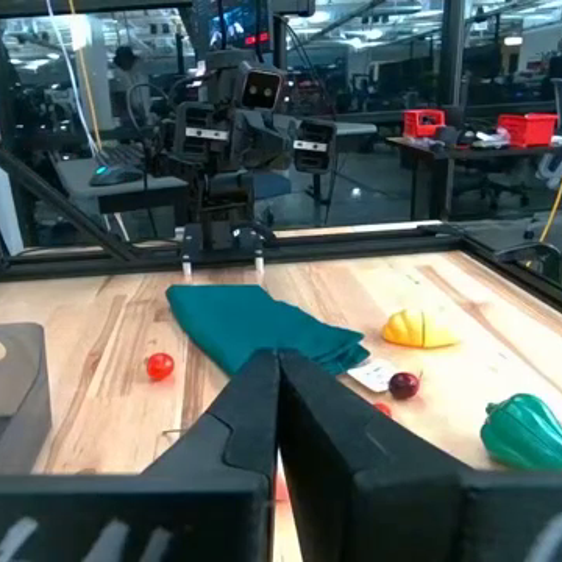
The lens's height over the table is 25.6cm.
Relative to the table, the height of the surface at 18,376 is 4.3cm.
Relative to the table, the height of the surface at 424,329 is 1.7cm.
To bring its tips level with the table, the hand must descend 19.8cm.
